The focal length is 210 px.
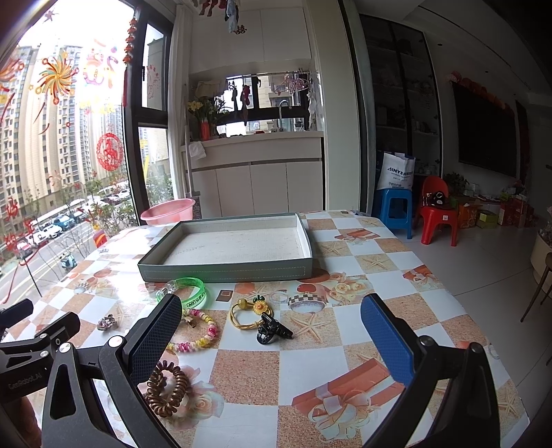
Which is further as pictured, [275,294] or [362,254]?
[362,254]

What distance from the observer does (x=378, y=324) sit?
0.08 m

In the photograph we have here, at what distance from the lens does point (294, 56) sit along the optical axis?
1.37m

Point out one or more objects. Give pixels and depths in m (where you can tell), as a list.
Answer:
- green bangle [198,296]
- blue stool [395,210]: 1.612 m
- shallow grey-green tray [227,273]: 0.305 m
- red chair [438,214]: 1.340 m
- yellow sunflower hair tie [249,310]
- brown coil hair tie [167,389]

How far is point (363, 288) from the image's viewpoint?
27.2 centimetres

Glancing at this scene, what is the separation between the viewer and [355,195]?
1.52 meters

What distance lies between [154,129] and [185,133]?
0.903 feet

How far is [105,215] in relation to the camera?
39.01 inches

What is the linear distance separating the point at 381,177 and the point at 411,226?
515 millimetres

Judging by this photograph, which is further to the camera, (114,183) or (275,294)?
(114,183)

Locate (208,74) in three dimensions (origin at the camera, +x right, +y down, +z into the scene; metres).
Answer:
(-0.582, -1.519, 1.511)

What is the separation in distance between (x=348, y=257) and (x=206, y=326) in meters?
0.26

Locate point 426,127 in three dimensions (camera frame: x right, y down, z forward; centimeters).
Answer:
(158.0, -109.2, 149.6)

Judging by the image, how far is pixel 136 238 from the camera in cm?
50.9

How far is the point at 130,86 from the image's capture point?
0.94 metres

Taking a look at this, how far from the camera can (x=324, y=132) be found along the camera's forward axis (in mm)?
1422

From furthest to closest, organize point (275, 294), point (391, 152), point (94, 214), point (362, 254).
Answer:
point (391, 152)
point (94, 214)
point (362, 254)
point (275, 294)

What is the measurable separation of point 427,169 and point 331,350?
2301 millimetres
